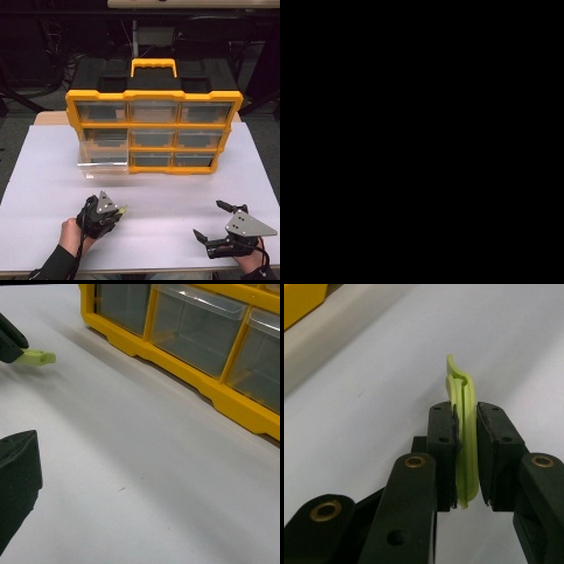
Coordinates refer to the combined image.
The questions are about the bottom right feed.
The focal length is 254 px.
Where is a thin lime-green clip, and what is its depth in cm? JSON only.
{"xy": [465, 424], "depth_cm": 9.3}
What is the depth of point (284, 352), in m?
0.17
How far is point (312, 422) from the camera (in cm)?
14.4
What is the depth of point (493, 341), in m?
0.16
